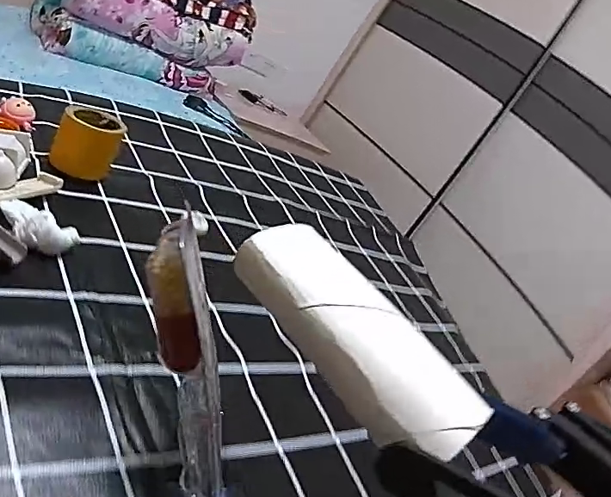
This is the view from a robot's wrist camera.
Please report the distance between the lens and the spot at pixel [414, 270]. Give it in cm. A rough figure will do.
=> 59 centimeters
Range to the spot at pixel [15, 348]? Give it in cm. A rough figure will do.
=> 21 centimeters
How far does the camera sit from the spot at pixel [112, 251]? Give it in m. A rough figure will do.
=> 0.31 meters
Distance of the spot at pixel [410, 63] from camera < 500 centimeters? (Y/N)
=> Y
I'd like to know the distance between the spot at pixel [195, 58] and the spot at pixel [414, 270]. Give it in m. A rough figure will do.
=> 1.24 meters
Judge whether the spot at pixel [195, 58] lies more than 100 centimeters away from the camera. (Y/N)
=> Y
